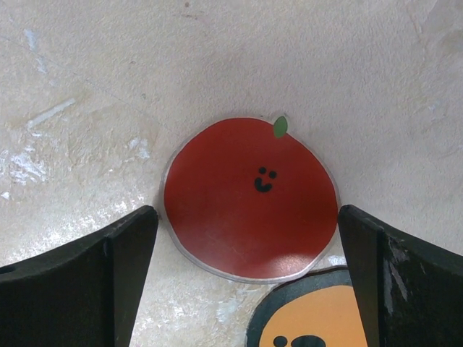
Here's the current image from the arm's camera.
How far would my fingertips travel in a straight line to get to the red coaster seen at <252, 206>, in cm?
0.4 centimeters
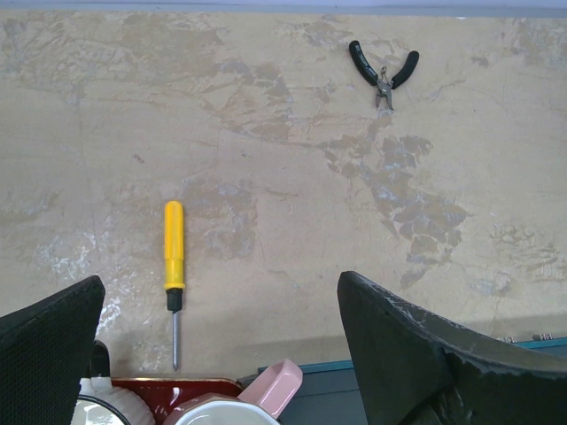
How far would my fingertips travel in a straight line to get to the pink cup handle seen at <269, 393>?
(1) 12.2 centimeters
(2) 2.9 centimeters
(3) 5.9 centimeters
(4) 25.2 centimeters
1
